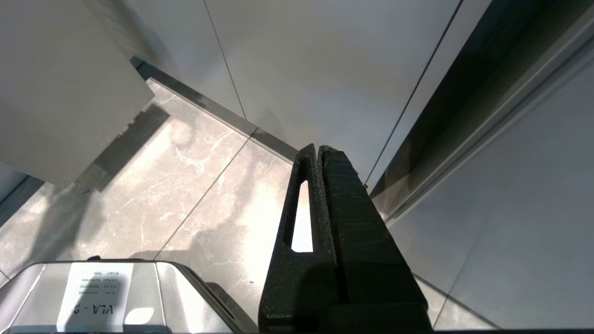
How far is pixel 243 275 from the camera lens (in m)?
0.733

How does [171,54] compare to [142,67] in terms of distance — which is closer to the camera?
[171,54]

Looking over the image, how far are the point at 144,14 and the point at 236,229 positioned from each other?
50.7 centimetres

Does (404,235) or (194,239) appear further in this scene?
(194,239)

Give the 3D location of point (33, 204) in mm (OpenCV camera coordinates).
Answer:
(-697, 100, 804)

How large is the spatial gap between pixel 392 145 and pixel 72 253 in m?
0.795

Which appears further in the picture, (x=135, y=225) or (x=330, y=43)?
(x=135, y=225)

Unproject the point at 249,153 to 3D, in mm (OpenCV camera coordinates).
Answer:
(-131, -37, 845)

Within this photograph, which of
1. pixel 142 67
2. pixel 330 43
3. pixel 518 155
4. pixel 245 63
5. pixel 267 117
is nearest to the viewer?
pixel 518 155

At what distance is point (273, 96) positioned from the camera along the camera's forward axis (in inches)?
22.74

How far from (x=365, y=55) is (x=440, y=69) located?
85 mm

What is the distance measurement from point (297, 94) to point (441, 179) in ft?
0.925

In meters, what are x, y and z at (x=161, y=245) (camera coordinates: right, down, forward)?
(-0.335, 0.195, 0.760)

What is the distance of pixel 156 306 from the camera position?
1.518ft

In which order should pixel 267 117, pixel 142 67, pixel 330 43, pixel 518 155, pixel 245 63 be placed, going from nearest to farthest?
pixel 518 155 < pixel 330 43 < pixel 245 63 < pixel 267 117 < pixel 142 67

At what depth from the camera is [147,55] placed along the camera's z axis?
782 mm

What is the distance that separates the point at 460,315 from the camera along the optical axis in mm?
679

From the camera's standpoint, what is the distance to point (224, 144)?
85.6 centimetres

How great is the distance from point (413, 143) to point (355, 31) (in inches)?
8.14

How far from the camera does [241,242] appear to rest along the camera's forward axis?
760 millimetres

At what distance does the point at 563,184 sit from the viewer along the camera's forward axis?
0.233 m

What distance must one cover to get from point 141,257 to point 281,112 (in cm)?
50.1

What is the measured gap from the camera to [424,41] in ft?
0.985
